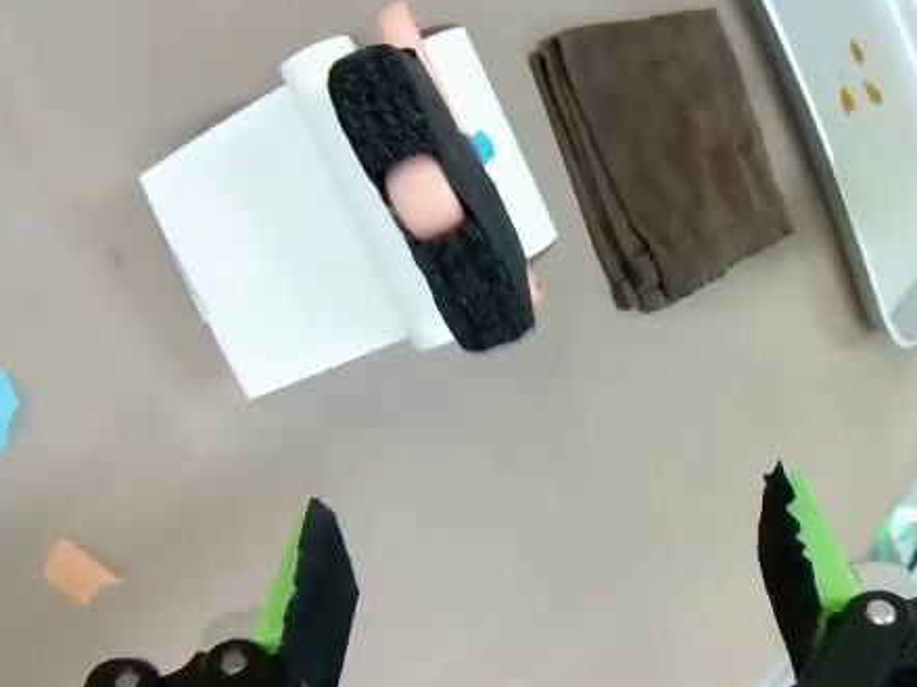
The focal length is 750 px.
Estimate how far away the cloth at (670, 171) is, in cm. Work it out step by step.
Physical span ≈ 16.7 cm
Endpoints: (619, 23), (708, 282)
Span in pixels = √((708 − 619)² + (282 − 23)²) = 274 px
Distance = focal length × physical span ÷ span in pixels = 750 × 16.7 ÷ 274 = 45.7 cm
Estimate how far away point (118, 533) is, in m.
0.262
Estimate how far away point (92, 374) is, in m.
0.262
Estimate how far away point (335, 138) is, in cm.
23.9
